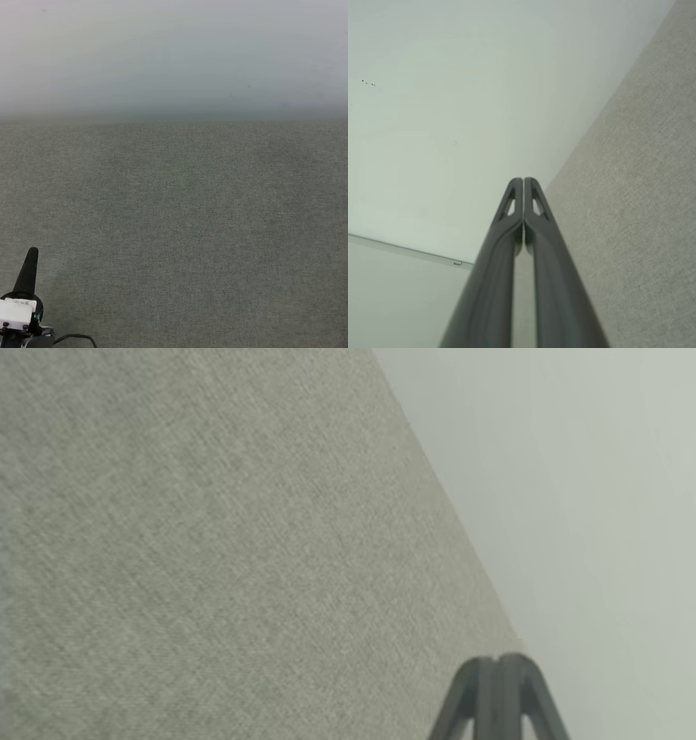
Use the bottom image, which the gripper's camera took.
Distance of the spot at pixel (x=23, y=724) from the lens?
Close to 162mm.
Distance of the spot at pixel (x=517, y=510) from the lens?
Close to 633mm.
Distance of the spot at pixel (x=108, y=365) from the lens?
Close to 221mm.
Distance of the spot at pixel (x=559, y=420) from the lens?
Close to 581mm.
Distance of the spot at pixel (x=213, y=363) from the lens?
Close to 264mm.
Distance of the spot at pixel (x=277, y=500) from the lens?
Close to 265mm.
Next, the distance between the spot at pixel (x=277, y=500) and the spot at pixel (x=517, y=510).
Just about 413mm.
